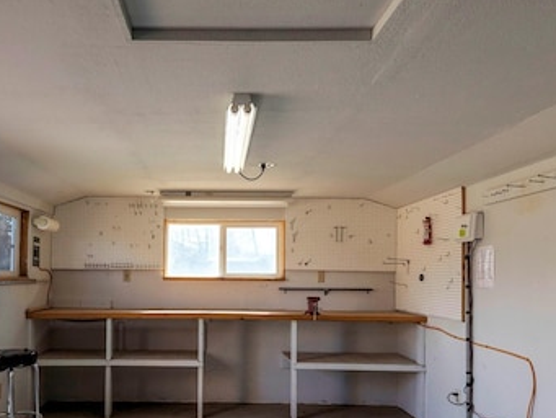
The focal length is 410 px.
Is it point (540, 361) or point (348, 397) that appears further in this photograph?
point (348, 397)

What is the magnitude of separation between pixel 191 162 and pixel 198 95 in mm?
1247

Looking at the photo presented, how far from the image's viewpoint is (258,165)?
3316 mm

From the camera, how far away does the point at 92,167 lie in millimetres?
3085

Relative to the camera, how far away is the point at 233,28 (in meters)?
1.48

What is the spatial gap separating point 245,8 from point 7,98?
1210 millimetres

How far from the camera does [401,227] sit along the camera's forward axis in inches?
187

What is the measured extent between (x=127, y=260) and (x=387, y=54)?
137 inches

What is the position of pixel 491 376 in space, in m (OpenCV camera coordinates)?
(1.50, 1.23, 3.21)

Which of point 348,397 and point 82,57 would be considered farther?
point 348,397

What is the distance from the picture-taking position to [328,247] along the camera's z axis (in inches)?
186

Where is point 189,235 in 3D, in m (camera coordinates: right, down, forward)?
(-1.02, 0.31, 4.59)

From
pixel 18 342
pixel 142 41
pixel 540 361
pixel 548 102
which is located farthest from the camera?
pixel 18 342

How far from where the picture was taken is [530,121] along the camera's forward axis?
2.40 m

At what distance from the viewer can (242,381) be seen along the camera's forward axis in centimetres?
437

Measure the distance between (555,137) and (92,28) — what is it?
2.39 metres

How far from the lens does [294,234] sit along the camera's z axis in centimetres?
469

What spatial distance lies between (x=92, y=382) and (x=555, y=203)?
13.9 feet

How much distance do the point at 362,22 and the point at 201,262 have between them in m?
3.47

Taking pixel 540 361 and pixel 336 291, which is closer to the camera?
pixel 540 361

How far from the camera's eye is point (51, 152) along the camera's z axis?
265cm

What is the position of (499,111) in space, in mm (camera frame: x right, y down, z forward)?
(1016, -437, 2290)

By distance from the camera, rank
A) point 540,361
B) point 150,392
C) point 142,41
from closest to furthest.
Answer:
point 142,41 < point 540,361 < point 150,392
